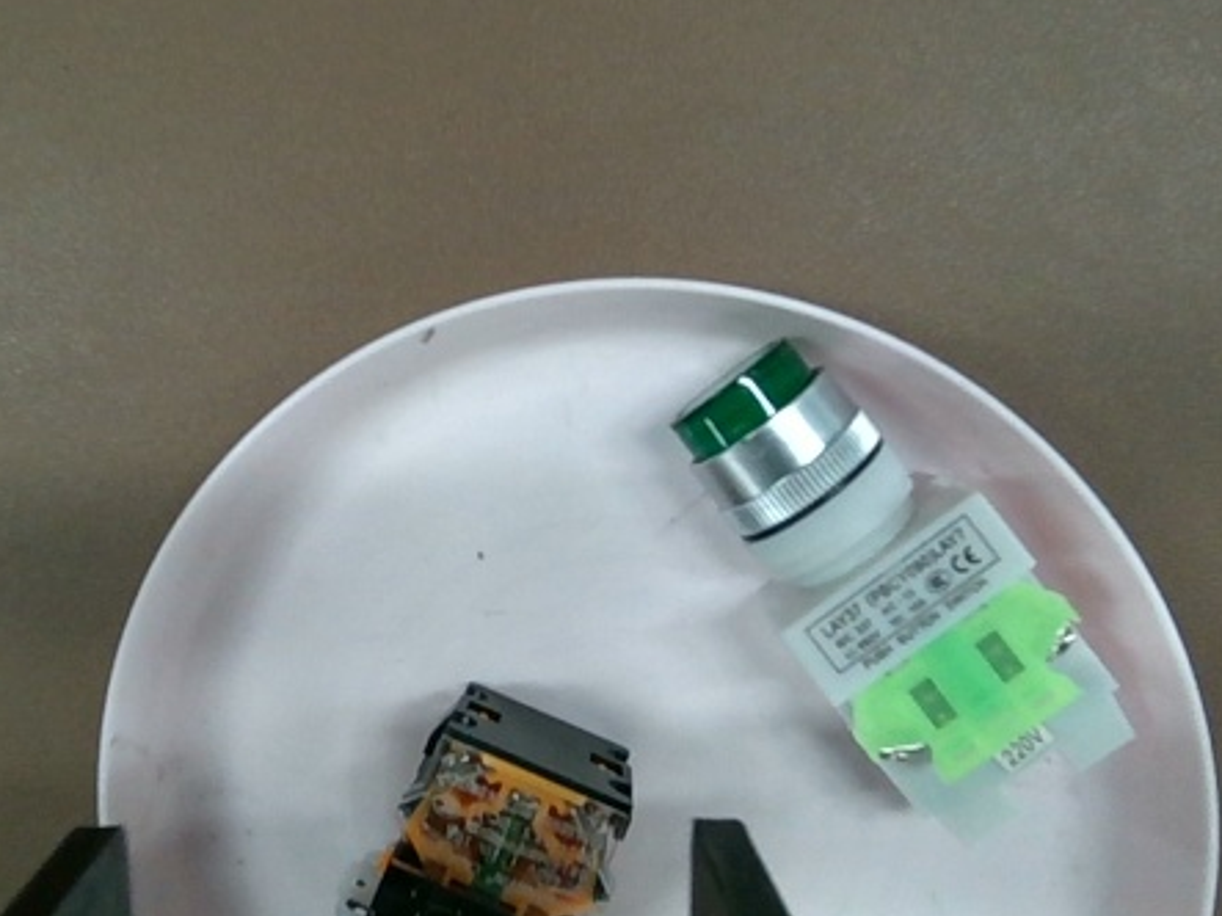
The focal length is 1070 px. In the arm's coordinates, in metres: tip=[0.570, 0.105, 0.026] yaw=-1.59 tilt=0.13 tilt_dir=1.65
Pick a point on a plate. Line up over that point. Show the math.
Plate: pixel (467, 503)
Spot straight below the gripper: (425, 829)
Offset right in the picture ≈ 0.004 m
Offset up in the picture ≈ 0.049 m
Picture right, in the arm's axes = (cos(yaw), sin(yaw)) = (cos(-1.59), sin(-1.59)) = (-0.019, -1.000)
Picture up, in the arm's axes = (-sin(yaw), cos(yaw)) = (1.000, -0.019)
Move = offset right * picture right + offset up * picture up = 0.004 * (-0.019, -1.000) + 0.049 * (1.000, -0.019) = (0.049, -0.005) m
Target = tip + move = (0.570, 0.105) + (0.049, -0.005) = (0.619, 0.100) m
Length of the move = sqrt(0.049^2 + (-0.005)^2) = 0.049 m
Lined up already (within 0.02 m)? 0.049 >= 0.02, so no
